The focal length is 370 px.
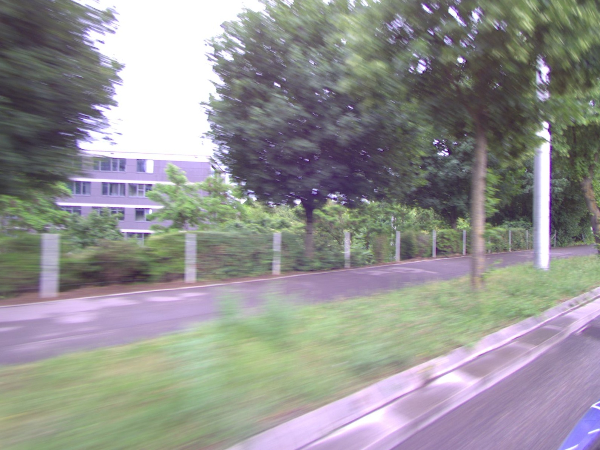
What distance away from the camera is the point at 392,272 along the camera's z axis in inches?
400

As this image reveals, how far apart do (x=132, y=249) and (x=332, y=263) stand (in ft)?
18.1

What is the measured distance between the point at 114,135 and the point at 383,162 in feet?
22.7

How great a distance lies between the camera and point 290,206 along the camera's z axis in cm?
1517

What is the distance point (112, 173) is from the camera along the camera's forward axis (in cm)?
5666

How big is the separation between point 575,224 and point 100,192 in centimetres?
5810

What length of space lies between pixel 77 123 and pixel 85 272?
306 centimetres

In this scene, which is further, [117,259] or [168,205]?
[168,205]

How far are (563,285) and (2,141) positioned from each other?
1045 centimetres

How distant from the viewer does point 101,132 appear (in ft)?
25.1

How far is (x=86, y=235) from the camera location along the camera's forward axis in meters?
24.7

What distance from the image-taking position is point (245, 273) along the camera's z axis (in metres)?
9.26

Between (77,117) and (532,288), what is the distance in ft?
32.0

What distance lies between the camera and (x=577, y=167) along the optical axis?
14593mm

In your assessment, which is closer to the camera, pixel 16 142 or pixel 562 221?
pixel 16 142

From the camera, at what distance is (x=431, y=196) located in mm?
18264

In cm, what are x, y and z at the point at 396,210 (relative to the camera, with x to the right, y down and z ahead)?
(650, -96, 2519)

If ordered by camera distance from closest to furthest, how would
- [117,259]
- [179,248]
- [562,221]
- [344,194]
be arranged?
[117,259] → [179,248] → [344,194] → [562,221]

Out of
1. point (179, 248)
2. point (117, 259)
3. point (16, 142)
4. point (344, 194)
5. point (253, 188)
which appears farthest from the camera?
point (344, 194)

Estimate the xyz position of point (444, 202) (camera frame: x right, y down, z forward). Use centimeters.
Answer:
(695, -103, 1794)

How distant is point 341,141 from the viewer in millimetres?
8929

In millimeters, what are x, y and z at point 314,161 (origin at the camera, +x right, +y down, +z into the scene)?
(399, -1709, 10522)

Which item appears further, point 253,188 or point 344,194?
point 344,194
